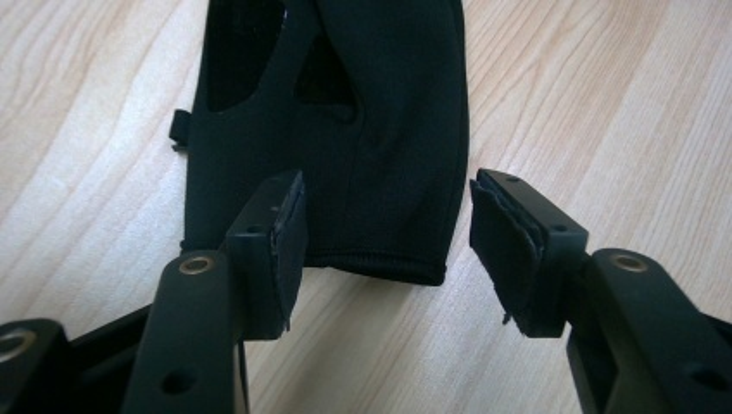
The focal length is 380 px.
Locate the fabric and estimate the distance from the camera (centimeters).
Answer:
(363, 173), 11.9 centimeters

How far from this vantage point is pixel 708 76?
0.166 meters

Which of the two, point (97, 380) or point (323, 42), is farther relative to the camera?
point (323, 42)

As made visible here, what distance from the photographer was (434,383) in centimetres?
12.4

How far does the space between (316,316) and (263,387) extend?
2.7cm

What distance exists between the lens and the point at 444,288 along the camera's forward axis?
0.131 metres

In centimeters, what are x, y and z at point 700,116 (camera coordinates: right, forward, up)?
(14.4, 16.1, 3.9)

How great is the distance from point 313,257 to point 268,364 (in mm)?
38

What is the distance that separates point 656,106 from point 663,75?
16 millimetres

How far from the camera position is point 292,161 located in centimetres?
11.7

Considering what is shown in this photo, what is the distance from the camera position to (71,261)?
0.118m

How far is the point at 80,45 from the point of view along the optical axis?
134mm

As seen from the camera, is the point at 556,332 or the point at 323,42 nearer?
the point at 556,332

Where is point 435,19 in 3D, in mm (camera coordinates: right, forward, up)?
(27, 143, 72)

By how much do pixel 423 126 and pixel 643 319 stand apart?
9.0cm

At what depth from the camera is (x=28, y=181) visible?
12.1cm

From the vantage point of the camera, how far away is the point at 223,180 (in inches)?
4.36

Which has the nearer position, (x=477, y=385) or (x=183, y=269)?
(x=183, y=269)
